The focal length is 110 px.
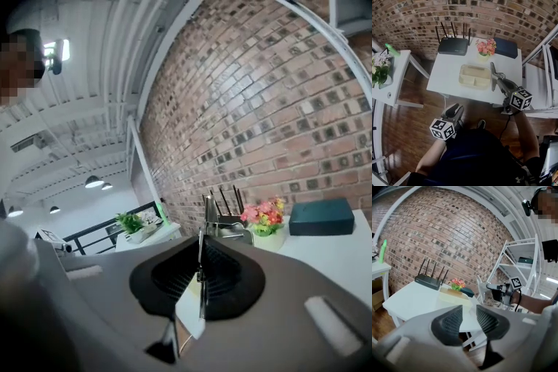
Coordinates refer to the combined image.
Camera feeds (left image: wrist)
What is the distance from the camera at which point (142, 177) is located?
2.840m

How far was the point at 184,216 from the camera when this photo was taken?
4.609ft

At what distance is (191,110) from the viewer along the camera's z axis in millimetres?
708

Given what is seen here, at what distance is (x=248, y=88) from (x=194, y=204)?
993mm

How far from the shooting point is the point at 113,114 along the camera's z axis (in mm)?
1686

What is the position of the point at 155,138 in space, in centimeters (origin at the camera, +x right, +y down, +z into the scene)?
(-42.0, -61.6, 138.7)

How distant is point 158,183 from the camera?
1836mm

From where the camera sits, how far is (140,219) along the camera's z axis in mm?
918

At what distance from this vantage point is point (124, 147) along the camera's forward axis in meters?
3.152

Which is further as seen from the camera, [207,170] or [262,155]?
[207,170]

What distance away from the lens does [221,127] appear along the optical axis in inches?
22.20

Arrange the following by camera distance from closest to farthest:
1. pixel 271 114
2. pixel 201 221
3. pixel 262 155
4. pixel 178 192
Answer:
pixel 271 114, pixel 262 155, pixel 201 221, pixel 178 192

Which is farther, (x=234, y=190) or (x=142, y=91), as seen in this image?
(x=142, y=91)

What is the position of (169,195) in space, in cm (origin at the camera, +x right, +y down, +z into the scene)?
(-23.6, 14.1, 158.1)

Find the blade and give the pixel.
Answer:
(201, 243)

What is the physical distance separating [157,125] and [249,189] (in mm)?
1206

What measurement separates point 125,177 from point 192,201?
179.76 inches

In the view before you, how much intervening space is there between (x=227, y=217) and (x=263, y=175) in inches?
12.78
